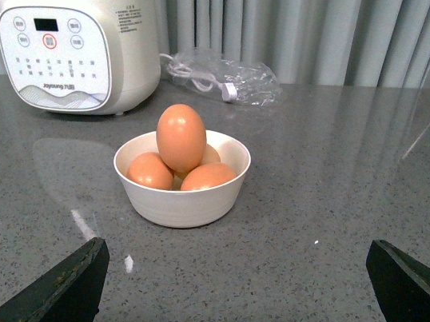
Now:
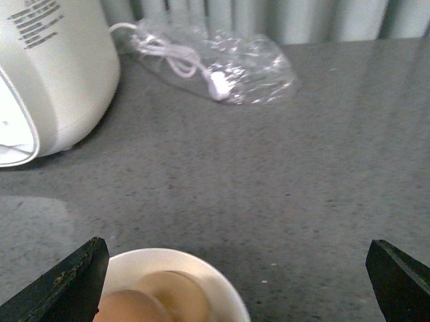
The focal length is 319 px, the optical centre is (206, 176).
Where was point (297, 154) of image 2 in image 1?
[281, 127]
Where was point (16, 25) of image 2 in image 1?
[118, 17]
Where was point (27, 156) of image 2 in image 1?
[99, 103]
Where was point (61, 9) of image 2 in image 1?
[141, 18]
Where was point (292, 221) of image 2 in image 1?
[276, 152]
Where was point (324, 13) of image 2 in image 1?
[306, 65]
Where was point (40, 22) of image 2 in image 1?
[130, 20]
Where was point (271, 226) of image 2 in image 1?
[261, 153]
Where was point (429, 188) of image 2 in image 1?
[369, 146]
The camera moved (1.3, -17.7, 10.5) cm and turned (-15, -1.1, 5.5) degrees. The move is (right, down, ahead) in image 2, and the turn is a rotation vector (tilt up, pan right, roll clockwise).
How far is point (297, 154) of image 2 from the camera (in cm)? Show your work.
Match in image 1: (281, 127)
Lens distortion: small
Without the rotation = (281, 127) rotated by (15, 1.1, -5.5) degrees = (284, 27)
Shift in y = 27 − 154 = -127 px
Pixels from centre = 27 − 176 = -149 px
Depth = (focal length × move down − pixels from centre × move ahead) ÷ shift = (319 × (-17.7) − (-149) × 10.5) ÷ (-127) = (-5646.3 − (-1564.5)) ÷ (-127) = -4081.8 ÷ (-127) = 32.1 cm
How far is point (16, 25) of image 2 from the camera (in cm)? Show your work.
Match in image 1: (118, 17)
Lens distortion: small
Without the rotation = (118, 17) rotated by (15, 1.1, -5.5) degrees = (87, -93)
Shift in y = -93 − 25 = -118 px
Pixels from centre = -93 − 176 = -269 px
Depth = (focal length × move down − pixels from centre × move ahead) ÷ shift = (319 × (-17.7) − (-269) × 10.5) ÷ (-118) = (-5646.3 − (-2824.5)) ÷ (-118) = -2821.8 ÷ (-118) = 23.9 cm
